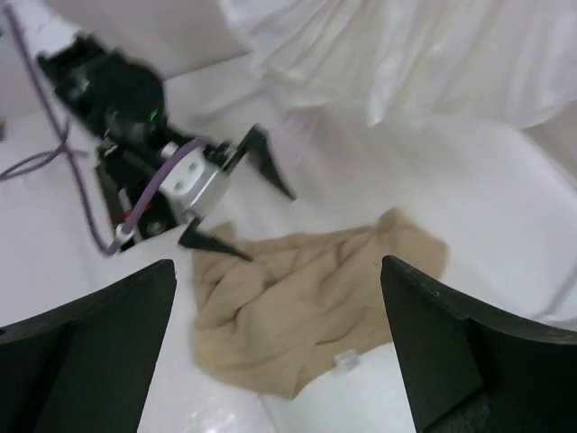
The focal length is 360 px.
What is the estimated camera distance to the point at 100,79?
30.9 centimetres

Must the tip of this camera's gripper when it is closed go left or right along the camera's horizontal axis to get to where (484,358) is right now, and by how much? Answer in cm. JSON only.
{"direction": "right", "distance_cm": 4.4}

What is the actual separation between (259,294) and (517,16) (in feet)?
1.463

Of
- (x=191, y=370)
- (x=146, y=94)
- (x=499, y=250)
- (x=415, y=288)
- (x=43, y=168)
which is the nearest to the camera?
(x=415, y=288)

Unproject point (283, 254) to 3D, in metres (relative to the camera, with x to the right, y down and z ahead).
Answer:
(-0.011, 0.058, 0.579)

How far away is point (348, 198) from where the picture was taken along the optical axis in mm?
671

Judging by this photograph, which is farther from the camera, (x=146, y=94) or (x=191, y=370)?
(x=191, y=370)

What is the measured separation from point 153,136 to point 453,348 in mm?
312

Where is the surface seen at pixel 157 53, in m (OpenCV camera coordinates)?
(-0.290, -0.361, 0.772)

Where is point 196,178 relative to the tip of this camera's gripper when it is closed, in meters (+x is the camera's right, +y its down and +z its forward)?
(-0.071, -0.053, 0.142)

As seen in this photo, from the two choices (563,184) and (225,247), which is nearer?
(225,247)

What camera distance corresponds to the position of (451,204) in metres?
0.668

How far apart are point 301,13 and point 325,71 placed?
0.234 feet

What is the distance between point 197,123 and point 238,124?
86 millimetres

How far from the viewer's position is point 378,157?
71.3 centimetres

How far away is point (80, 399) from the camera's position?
8.2 centimetres

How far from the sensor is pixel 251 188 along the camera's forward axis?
677mm

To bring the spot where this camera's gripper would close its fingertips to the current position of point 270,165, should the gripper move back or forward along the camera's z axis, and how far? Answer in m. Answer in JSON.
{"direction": "forward", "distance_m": 0.250}

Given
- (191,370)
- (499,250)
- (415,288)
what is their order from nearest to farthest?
(415,288) → (191,370) → (499,250)

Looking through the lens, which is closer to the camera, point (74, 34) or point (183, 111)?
point (74, 34)

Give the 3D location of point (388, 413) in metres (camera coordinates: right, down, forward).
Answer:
(0.142, 0.282, 0.512)

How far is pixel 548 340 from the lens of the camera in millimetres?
62

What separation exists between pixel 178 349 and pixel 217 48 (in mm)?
662

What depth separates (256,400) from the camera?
514 millimetres

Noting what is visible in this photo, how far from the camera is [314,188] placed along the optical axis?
2.230ft

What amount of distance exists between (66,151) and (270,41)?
0.564 m

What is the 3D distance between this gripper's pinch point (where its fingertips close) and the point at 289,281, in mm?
385
